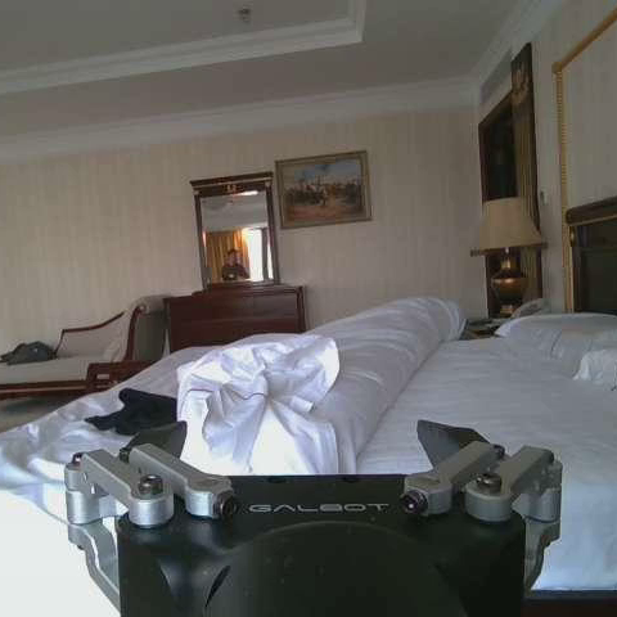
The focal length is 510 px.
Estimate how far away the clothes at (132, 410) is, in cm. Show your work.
True size ≈ 12.3 cm
Edge pixels: (128, 436), (137, 389)
Apparent size = √((137 - 128)² + (436 - 389)²) = 48 px
Distance = focal length × true size / apparent size = 510 × 12.3 / 48 = 130.7 cm
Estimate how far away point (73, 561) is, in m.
0.90
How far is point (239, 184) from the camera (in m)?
4.43
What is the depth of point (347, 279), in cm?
446.8
